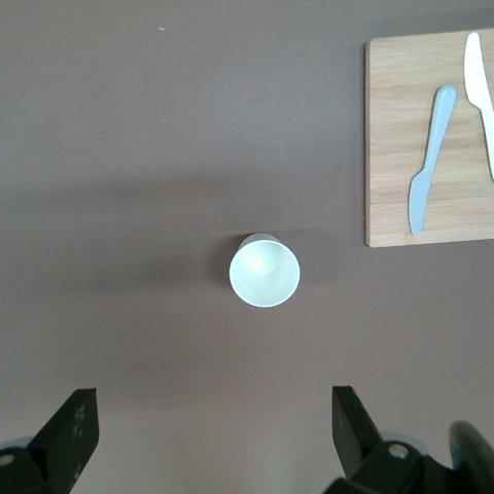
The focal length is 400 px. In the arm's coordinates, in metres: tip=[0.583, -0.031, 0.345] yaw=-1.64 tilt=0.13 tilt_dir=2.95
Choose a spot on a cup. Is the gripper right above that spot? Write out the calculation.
Cup: at (265, 270)
Where the gripper would land: (234, 228)
Error right in the image ≈ 0.040 m
Error up in the image ≈ -0.054 m
Image right, in the arm's axes = (cos(yaw), sin(yaw)) = (cos(-1.64), sin(-1.64)) = (-0.069, -0.998)
Image up, in the arm's axes = (-sin(yaw), cos(yaw)) = (0.998, -0.069)
Move = error right × image right + error up × image up = 0.040 × (-0.069, -0.998) + (-0.054) × (0.998, -0.069) = (-0.057, -0.036) m
Target = tip + move = (0.583, -0.031) + (-0.057, -0.036) = (0.526, -0.067) m
Distance to move = √((-0.057)² + (-0.036)²) = 0.067 m
Lined up (within 0.02 m)? 0.067 ≥ 0.02, so no
